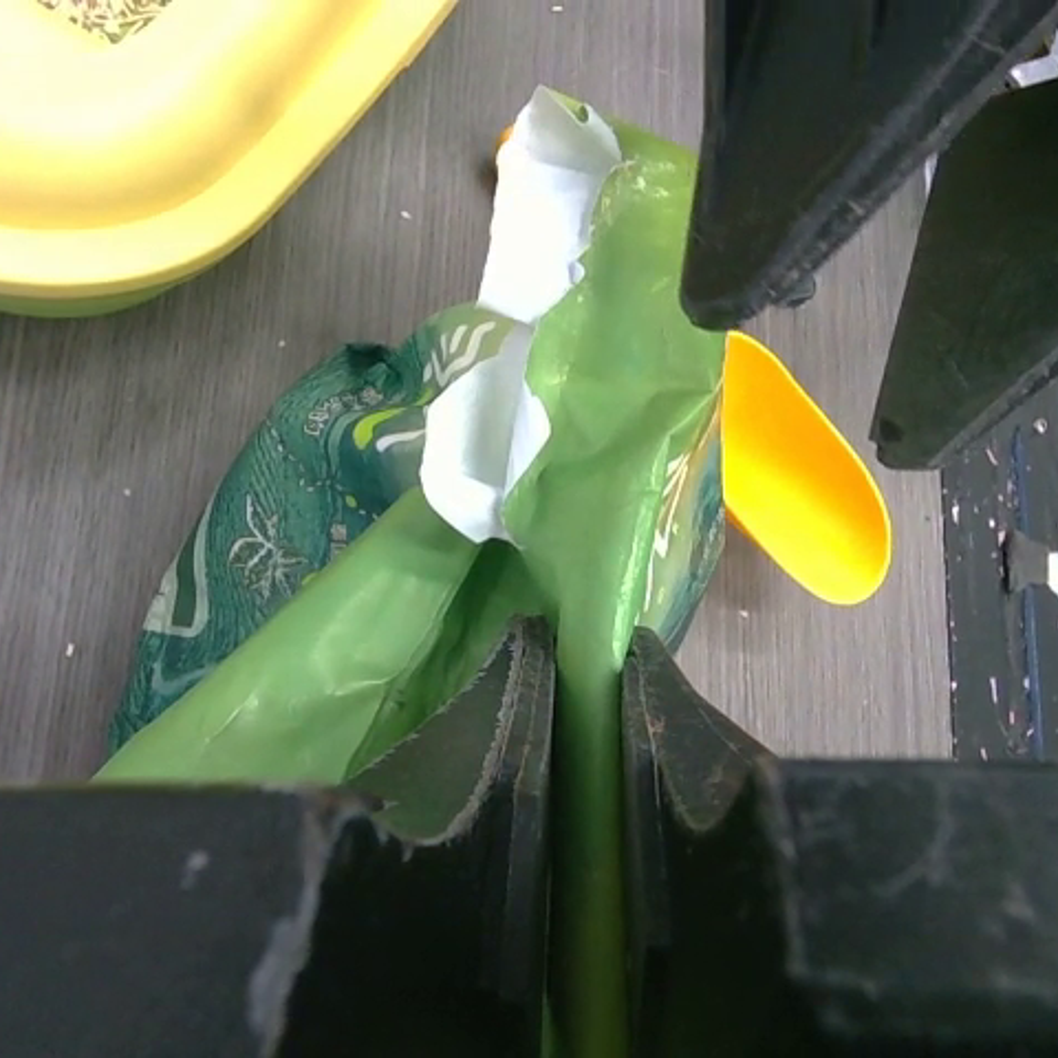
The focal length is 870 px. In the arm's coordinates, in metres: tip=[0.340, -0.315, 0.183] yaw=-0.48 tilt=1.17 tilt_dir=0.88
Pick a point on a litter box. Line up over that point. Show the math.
Litter box: at (95, 148)
Going straight down, the gripper lands at: (368, 691)
Error right in the image: about -0.089 m
Error up in the image: about 0.107 m
Image right, in the arm's axes = (cos(yaw), sin(yaw)) = (cos(-0.48), sin(-0.48)) = (0.887, -0.462)
Image up, in the arm's axes = (-sin(yaw), cos(yaw)) = (0.462, 0.887)
Move = error right * image right + error up * image up = -0.089 * (0.887, -0.462) + 0.107 * (0.462, 0.887) = (-0.030, 0.136) m
Target = tip + move = (0.340, -0.315) + (-0.030, 0.136) = (0.310, -0.179) m
Distance to move = sqrt((-0.030)^2 + 0.136^2) = 0.139 m
Lined up already (within 0.02 m)? 0.139 >= 0.02, so no
